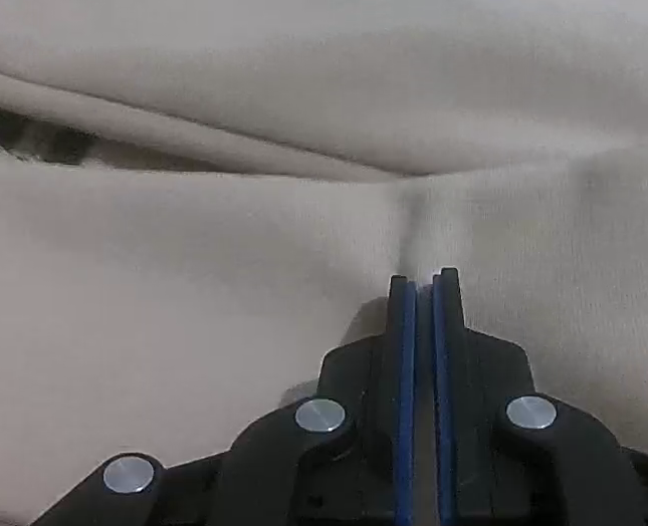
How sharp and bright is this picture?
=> It is rather soft and grainy, with dim, muted lighting.
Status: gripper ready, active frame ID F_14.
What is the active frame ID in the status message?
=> The active frame ID is F_14.
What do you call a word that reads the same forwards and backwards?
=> A palindrome
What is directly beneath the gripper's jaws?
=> Pale fabric
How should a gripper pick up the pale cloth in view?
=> Pinch a raised fold gently between the jaws and lift slowly so it doesn't snag.
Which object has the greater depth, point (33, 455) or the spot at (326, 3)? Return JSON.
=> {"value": "spot at (326, 3)"}
